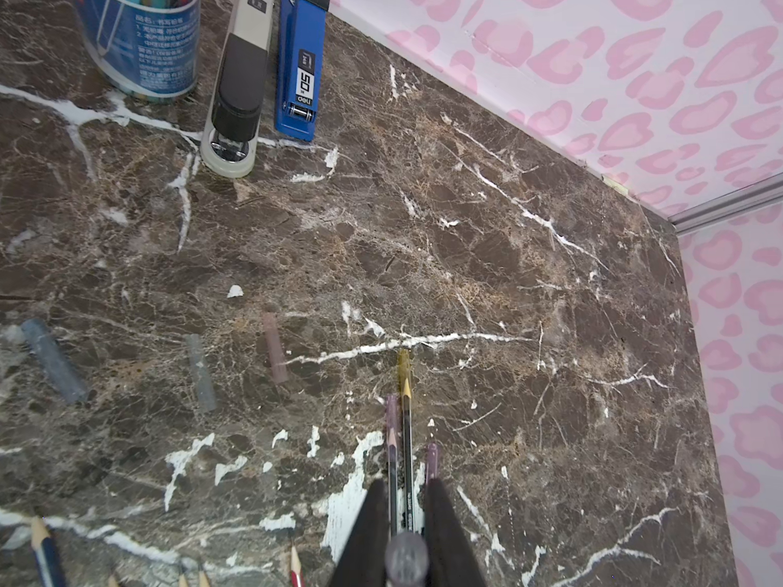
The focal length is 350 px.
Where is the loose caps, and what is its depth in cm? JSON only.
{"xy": [198, 371], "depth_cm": 22.8}
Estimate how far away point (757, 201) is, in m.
0.609
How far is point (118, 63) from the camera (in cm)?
22.0
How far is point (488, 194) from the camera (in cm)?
41.8
